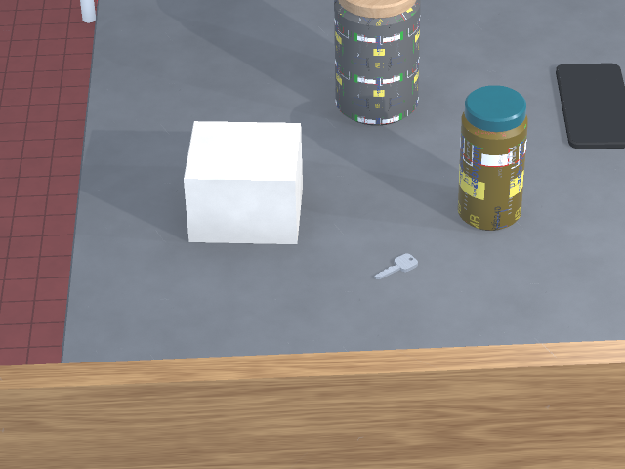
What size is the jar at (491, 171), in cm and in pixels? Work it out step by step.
Real size ≈ 14.0 cm
Endpoints: (489, 230), (496, 85)
Apparent size = sqrt((496 - 489)^2 + (230 - 85)^2) = 145 px
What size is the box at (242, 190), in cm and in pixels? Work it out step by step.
Real size ≈ 11.6 cm
Endpoints: (242, 242), (244, 122)
Apparent size = sqrt((244 - 242)^2 + (242 - 122)^2) = 120 px
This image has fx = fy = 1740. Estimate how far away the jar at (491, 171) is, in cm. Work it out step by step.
Depth = focal length * real size / apparent size = 1740 * 14.0 / 145 = 168.0 cm
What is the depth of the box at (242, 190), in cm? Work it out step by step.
Depth = focal length * real size / apparent size = 1740 * 11.6 / 120 = 168.2 cm
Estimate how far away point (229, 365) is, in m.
1.056
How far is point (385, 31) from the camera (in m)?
1.720
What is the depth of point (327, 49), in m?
1.910
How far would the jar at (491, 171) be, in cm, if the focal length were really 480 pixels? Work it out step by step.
Depth = focal length * real size / apparent size = 480 * 14.0 / 145 = 46.3 cm
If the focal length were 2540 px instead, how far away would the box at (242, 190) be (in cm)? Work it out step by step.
Depth = focal length * real size / apparent size = 2540 * 11.6 / 120 = 245.5 cm
